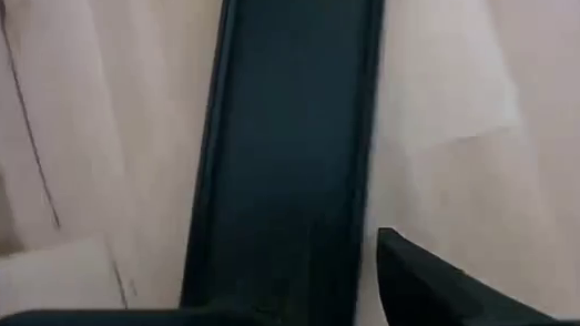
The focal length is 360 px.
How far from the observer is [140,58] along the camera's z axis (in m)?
0.12

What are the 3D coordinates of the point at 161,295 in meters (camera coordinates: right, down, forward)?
(-0.039, 0.041, 0.110)

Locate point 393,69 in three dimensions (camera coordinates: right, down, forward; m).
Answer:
(0.036, -0.032, 0.123)

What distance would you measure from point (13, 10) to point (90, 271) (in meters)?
0.09

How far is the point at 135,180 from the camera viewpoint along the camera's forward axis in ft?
0.38

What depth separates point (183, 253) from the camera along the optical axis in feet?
0.37

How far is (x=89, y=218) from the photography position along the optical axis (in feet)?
0.37

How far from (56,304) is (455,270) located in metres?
0.11

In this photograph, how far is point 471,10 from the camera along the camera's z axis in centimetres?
12.8

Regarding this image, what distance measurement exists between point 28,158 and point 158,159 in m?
0.04

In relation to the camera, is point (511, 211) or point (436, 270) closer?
point (436, 270)

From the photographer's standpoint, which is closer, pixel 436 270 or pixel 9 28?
pixel 436 270

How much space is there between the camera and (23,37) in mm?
121

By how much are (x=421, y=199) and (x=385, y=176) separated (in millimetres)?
14

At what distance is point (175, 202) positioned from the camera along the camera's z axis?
11.4cm

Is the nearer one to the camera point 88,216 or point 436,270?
point 436,270

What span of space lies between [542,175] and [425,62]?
57mm

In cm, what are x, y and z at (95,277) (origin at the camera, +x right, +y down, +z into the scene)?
(-5.9, 3.5, 11.0)

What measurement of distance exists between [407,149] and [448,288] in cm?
6.2

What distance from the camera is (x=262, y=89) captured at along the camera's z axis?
0.12 metres

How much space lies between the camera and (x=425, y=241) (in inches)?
4.54
